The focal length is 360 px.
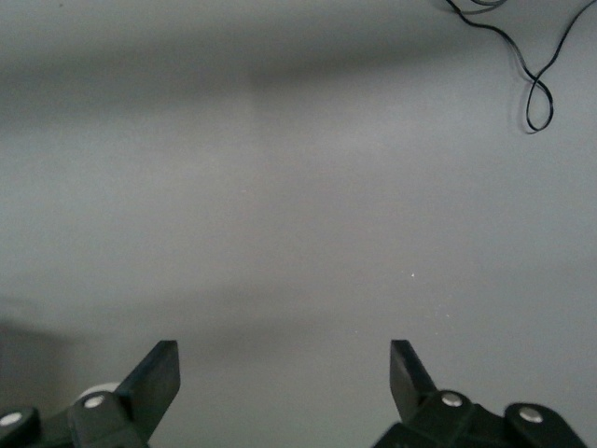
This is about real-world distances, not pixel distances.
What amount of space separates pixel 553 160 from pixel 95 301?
73.7cm

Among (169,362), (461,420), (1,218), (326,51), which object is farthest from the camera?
(1,218)

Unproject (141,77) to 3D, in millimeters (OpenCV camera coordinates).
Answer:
(-233, -215, 523)

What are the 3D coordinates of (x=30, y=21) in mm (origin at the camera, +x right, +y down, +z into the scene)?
(-389, -294, 515)

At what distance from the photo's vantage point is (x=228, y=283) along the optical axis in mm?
564

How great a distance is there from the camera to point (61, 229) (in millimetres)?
557

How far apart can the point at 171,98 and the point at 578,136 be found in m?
0.60

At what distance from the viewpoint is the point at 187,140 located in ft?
1.75

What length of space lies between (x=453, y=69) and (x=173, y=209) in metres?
0.46

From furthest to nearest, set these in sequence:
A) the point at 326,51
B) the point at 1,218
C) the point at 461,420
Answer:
the point at 1,218
the point at 326,51
the point at 461,420

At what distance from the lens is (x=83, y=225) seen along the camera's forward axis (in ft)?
1.82

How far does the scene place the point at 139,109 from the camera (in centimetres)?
52.9

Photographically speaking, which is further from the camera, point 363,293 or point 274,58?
point 363,293

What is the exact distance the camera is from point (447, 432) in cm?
9.2

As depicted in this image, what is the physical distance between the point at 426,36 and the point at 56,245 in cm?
63.8

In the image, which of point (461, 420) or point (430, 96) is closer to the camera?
point (461, 420)

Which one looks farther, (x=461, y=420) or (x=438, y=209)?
(x=438, y=209)

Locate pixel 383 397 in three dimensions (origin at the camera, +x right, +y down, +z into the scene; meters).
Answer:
(0.136, 0.281, 0.587)

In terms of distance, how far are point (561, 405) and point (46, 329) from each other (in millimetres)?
848

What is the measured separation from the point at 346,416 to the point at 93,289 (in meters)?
0.46

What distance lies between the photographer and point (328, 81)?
1.701 feet

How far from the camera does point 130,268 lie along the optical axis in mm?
564

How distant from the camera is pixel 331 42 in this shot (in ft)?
1.68
